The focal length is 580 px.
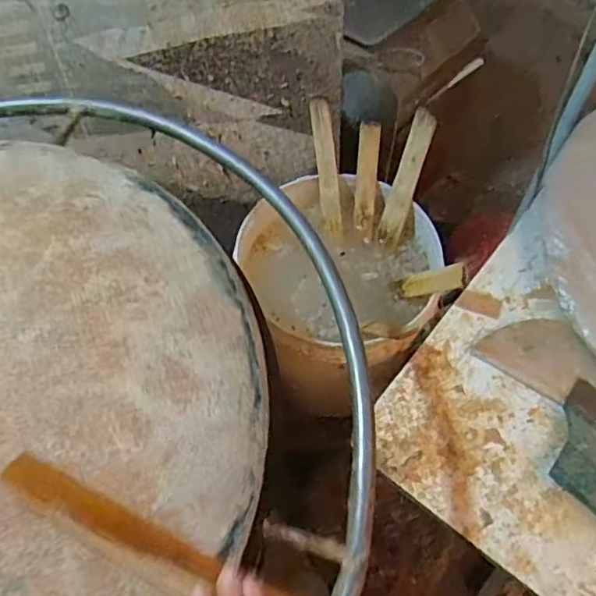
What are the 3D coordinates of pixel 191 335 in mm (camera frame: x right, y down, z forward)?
(-98, 35, 536)

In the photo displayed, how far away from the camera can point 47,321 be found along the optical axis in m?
0.544

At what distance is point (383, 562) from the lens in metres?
1.004

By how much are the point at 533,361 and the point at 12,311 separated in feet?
1.933

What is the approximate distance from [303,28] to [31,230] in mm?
491

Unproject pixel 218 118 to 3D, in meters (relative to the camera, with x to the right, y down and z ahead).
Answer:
(-0.129, -0.291, 0.946)

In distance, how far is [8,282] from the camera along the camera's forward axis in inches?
22.31

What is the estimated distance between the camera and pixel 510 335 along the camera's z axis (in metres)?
0.744

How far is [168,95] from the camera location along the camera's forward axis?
90.6cm

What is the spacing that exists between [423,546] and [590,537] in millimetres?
459

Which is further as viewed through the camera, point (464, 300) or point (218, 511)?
point (464, 300)

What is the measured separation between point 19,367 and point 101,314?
0.276 feet

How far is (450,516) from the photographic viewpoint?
0.633 m

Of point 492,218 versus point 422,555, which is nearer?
point 422,555

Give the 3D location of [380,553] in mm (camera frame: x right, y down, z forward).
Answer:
(142, 442, 1010)

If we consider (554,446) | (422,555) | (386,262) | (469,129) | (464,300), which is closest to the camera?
(554,446)

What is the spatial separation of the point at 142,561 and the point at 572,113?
107.3 cm

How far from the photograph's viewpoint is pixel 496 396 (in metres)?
0.706

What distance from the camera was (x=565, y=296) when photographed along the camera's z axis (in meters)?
0.741

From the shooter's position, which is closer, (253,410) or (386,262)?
(253,410)

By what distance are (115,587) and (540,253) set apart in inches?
25.75

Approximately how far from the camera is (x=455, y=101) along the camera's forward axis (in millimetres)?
1738

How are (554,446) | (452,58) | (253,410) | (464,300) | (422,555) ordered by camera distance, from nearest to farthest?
(253,410), (554,446), (464,300), (422,555), (452,58)
